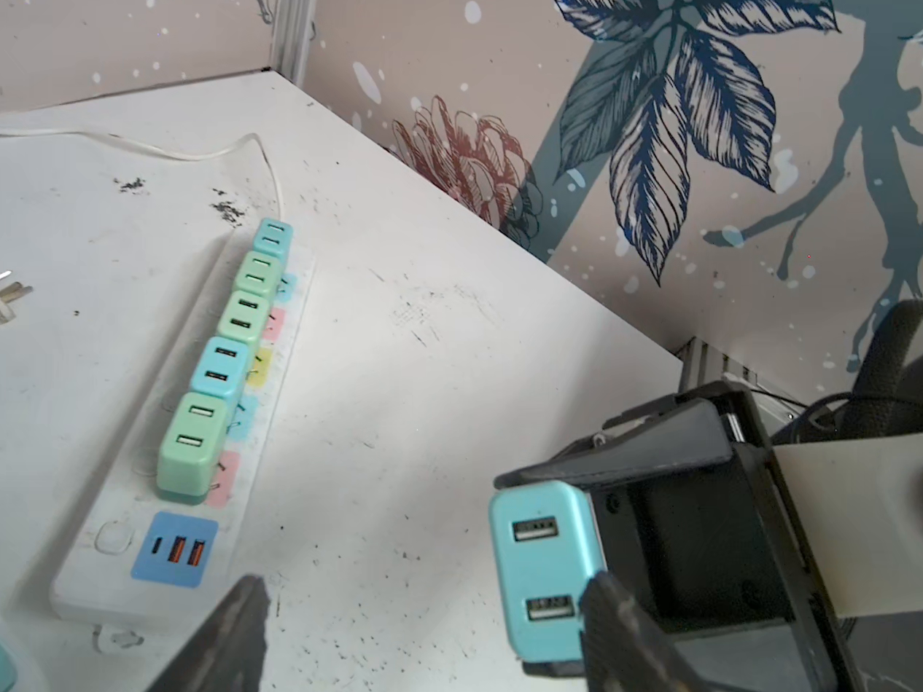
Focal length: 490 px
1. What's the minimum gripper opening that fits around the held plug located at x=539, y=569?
About 1.1 in.
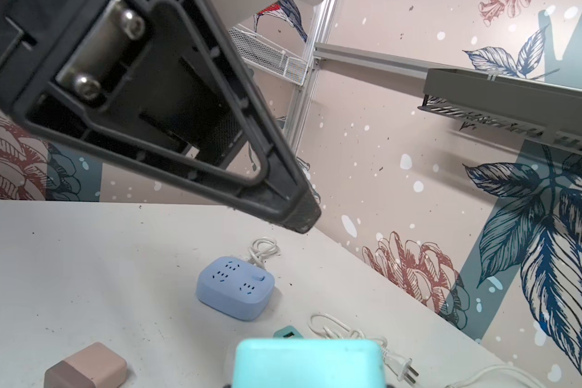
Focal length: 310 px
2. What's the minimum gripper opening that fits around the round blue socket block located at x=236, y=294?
About 4.1 in.
